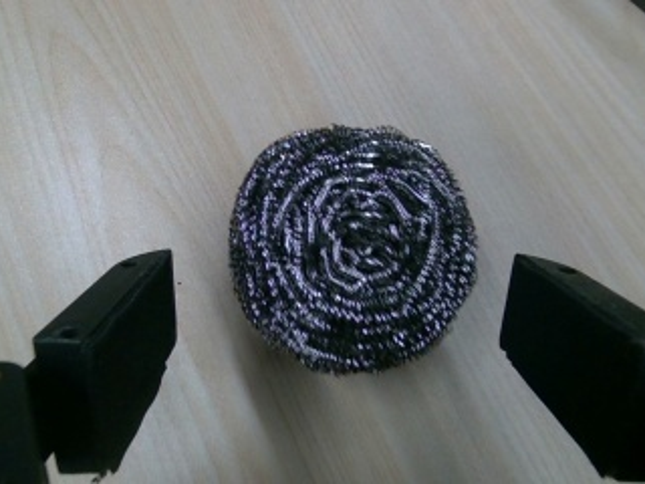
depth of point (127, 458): 12.3 centimetres
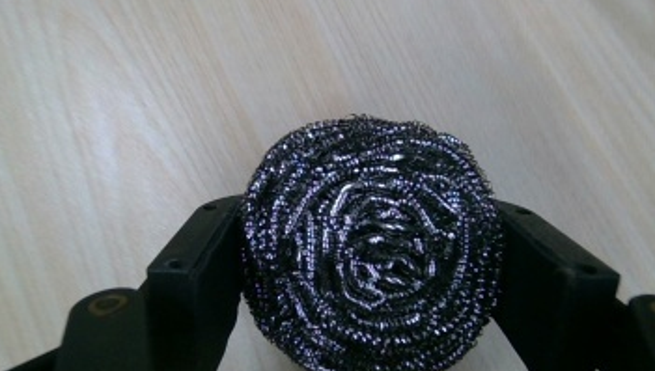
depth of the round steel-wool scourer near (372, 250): 7.8 centimetres
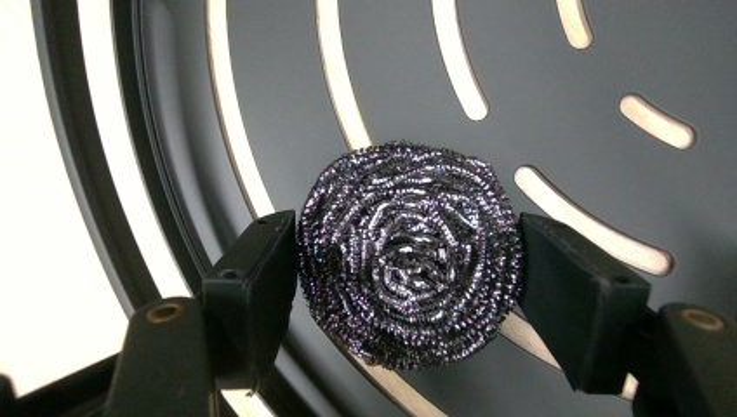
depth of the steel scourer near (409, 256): 7.9 centimetres
